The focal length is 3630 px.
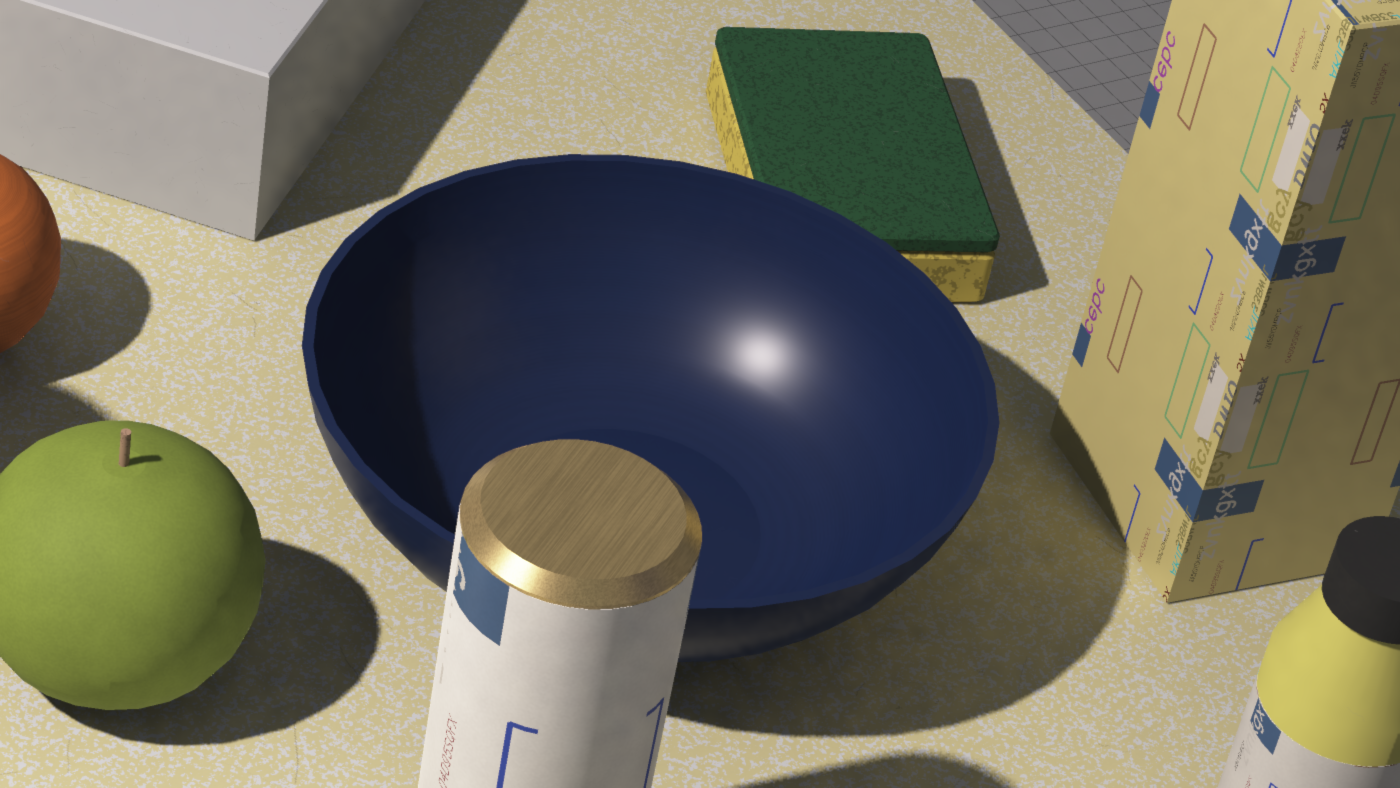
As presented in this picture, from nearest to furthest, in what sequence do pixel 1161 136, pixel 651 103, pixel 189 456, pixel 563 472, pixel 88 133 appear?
pixel 563 472, pixel 189 456, pixel 1161 136, pixel 88 133, pixel 651 103

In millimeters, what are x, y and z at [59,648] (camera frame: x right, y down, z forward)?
(-153, 61, 866)

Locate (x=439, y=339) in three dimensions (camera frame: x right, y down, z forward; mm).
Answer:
(-72, -15, 998)

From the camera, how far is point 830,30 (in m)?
1.139

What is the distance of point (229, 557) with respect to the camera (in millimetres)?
876

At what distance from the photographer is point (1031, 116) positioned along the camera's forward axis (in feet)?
3.824

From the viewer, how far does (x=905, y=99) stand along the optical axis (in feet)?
3.662

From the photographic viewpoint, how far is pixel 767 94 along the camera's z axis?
3.632 feet

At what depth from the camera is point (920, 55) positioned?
3.727 ft

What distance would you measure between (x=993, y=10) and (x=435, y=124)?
179.2 cm

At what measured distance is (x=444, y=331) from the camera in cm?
100.0

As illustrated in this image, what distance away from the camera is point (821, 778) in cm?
92.3

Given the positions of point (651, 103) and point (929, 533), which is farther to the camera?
point (651, 103)

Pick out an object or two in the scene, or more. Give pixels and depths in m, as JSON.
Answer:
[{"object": "bowl", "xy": [665, 364], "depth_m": 1.022}]

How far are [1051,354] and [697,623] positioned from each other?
0.739ft

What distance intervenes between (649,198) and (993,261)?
134 mm

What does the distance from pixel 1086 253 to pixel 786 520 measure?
0.175m

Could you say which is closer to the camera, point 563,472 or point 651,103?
point 563,472
